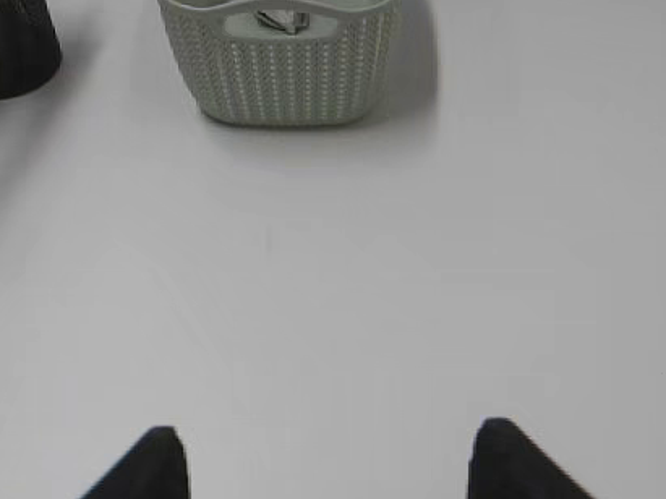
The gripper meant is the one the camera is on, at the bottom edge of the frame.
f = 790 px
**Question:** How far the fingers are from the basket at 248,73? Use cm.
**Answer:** 38.9

